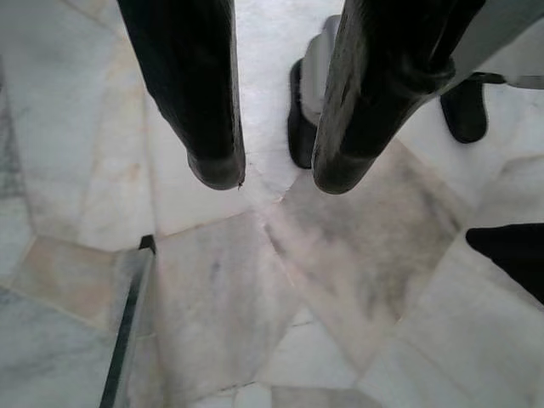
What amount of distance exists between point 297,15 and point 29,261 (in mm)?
652

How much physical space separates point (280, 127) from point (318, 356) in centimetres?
42.8

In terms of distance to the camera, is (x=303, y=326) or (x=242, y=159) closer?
(x=242, y=159)

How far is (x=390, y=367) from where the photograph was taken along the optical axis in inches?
25.43

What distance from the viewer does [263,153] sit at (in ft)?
2.07

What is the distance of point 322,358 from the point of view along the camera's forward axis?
635 mm

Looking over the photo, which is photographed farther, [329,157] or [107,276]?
[107,276]

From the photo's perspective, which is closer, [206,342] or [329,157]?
[329,157]

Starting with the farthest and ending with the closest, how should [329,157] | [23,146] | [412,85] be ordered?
1. [23,146]
2. [329,157]
3. [412,85]

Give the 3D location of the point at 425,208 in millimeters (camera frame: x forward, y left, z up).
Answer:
(656, -291, -20)

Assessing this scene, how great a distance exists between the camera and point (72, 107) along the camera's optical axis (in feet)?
2.01

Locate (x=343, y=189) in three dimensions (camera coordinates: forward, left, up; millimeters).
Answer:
(100, -21, 3)

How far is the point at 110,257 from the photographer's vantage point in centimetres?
61.7

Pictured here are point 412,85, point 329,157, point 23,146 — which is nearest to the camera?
point 412,85

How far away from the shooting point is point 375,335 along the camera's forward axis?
0.64 m

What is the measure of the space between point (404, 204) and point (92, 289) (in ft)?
1.95

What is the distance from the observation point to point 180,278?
24.54 inches

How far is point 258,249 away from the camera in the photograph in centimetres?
63.2

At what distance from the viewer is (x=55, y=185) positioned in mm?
611

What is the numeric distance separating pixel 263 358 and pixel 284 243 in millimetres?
215

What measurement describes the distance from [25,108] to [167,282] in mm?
397

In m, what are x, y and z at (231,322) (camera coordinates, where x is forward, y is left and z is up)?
(0.628, 0.076, -0.228)

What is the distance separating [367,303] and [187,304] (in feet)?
1.09
